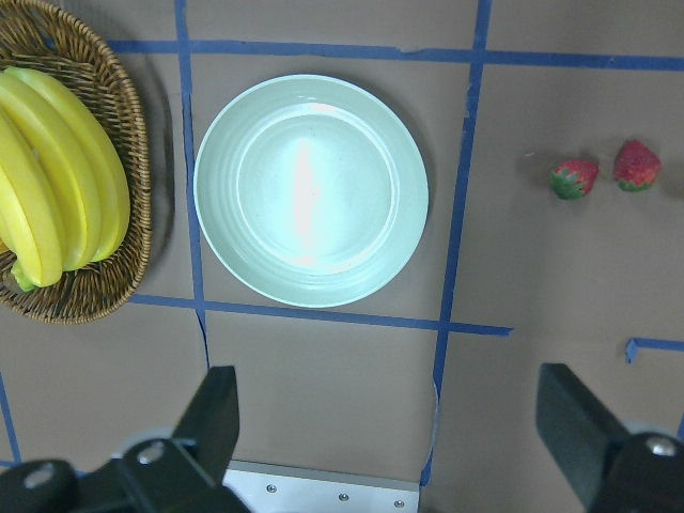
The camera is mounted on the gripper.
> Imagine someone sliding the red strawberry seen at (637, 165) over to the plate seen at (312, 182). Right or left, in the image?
left
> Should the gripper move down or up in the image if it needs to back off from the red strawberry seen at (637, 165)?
down
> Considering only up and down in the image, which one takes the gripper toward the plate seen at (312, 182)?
up
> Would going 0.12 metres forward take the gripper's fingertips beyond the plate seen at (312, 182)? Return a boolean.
False
